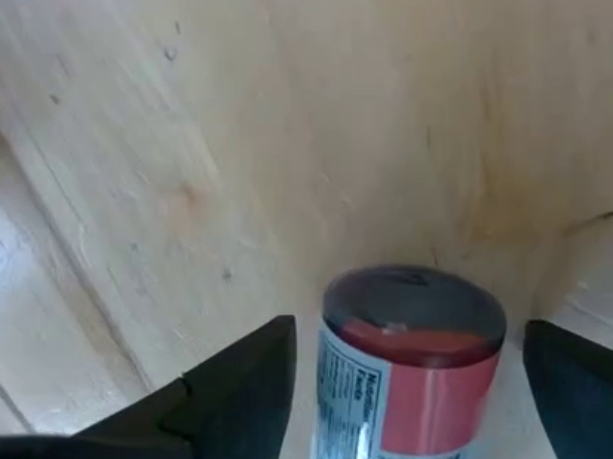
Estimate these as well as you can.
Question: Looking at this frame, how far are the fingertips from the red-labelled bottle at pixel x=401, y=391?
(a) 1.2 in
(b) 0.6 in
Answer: (a)

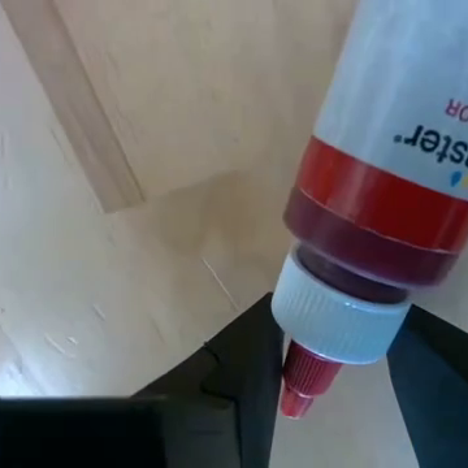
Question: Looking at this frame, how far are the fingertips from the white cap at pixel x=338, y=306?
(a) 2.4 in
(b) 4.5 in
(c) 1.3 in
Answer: (c)

